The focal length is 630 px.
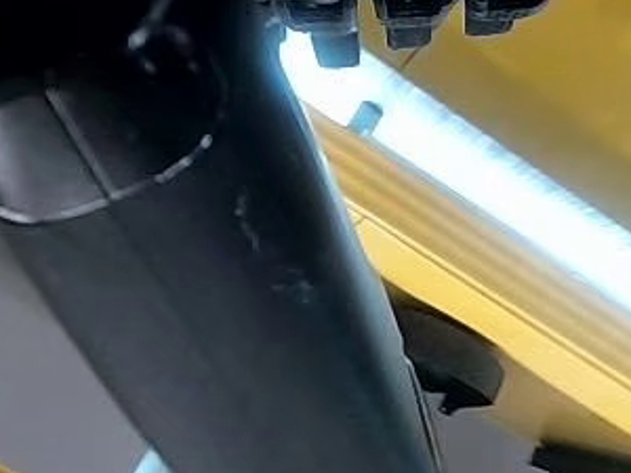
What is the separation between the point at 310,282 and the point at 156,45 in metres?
0.026

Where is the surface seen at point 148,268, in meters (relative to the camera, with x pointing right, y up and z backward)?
(-0.015, -0.003, -0.058)

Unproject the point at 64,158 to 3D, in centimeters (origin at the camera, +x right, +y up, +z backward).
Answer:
(-2.0, 0.6, -5.2)

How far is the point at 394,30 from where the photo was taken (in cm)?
14.3

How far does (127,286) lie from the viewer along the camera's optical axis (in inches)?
2.31

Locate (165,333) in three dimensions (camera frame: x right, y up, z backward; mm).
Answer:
(-15, -9, -62)

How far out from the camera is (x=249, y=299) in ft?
0.201

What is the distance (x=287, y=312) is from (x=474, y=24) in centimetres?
9.6

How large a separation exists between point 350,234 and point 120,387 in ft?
0.097

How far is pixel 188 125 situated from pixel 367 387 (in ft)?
0.125

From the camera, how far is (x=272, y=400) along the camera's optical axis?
0.228 feet

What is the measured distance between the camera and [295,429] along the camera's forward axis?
0.073 m

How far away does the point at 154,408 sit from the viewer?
7.0 cm

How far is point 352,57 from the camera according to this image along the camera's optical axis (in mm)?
160

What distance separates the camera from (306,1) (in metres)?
0.097

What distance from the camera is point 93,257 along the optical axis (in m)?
0.057
